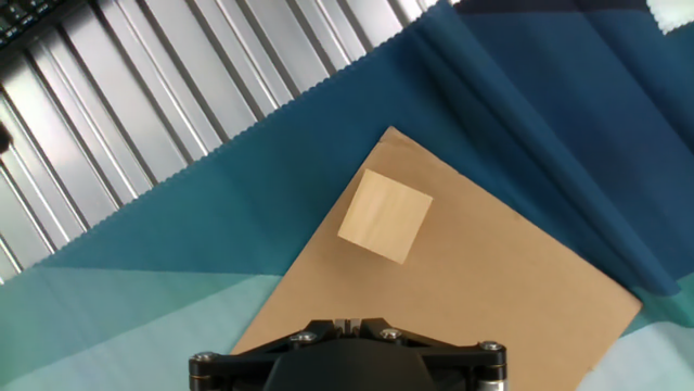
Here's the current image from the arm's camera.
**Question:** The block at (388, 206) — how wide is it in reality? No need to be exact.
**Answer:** I'd say 6 cm.

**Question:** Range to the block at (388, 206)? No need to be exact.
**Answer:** Somewhere near 40 cm.

